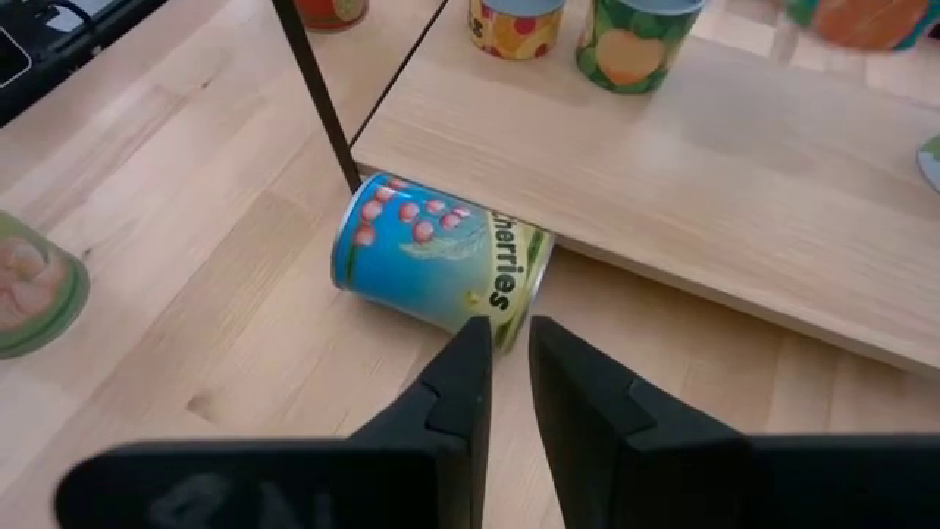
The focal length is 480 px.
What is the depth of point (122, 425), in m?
0.24
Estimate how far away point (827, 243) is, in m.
0.26
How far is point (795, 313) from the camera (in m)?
0.24
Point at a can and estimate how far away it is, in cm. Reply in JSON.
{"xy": [435, 256], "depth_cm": 22.4}
